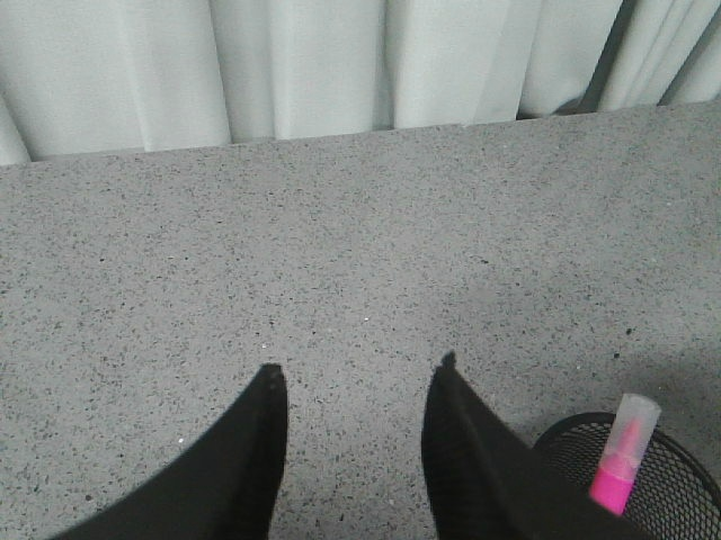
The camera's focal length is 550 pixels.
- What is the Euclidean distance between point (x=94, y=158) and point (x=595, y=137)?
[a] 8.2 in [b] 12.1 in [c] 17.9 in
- c
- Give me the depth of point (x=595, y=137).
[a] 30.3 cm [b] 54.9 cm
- b
